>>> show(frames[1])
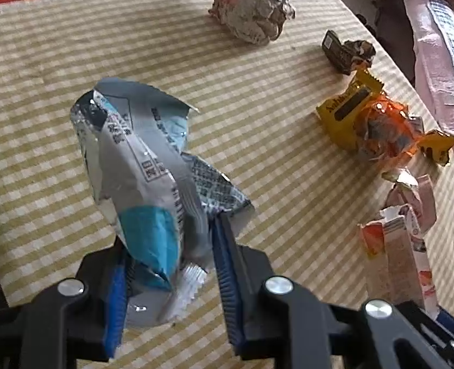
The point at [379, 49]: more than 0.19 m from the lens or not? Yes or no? Yes
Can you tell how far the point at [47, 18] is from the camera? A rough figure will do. The depth is 0.21 m.
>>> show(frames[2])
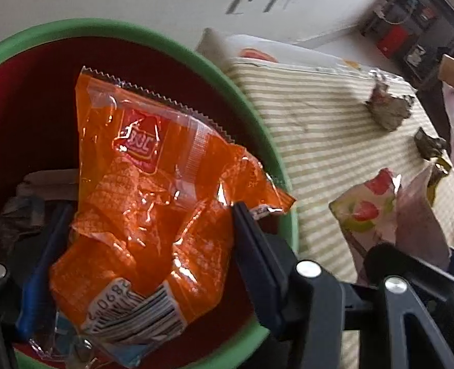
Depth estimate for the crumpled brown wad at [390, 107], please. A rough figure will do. Depth: 0.39 m.
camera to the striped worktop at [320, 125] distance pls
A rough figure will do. Estimated at 0.34 m.
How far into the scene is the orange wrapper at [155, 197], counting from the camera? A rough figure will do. Approximately 0.11 m.
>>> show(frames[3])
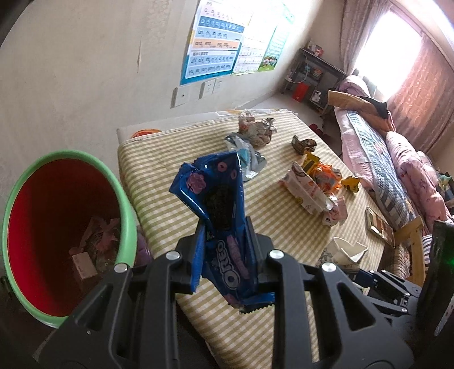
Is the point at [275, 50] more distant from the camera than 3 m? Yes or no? No
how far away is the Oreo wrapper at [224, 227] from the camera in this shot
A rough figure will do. About 0.11 m.
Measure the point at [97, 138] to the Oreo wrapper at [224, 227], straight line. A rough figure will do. Roughly 0.50 m in a straight line.
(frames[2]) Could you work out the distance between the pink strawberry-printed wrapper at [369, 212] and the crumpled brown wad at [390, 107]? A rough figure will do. Looks like 0.31 m.
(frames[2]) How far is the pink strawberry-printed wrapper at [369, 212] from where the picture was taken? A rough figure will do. Estimated at 0.14 m.
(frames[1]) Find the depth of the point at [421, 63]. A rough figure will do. It's about 0.71 m away.
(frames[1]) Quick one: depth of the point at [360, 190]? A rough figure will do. I'd say 0.29 m.
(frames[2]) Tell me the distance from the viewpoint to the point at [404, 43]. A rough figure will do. Approximately 2.09 m.
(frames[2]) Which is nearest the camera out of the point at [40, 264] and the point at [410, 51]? I'd say the point at [40, 264].
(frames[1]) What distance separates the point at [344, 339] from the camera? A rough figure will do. That's 0.07 m.
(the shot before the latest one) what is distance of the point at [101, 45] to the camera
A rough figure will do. The depth is 0.21 m.
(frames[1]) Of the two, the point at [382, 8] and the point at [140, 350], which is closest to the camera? I'd say the point at [140, 350].
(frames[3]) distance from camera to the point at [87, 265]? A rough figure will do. I'd say 0.21 m.
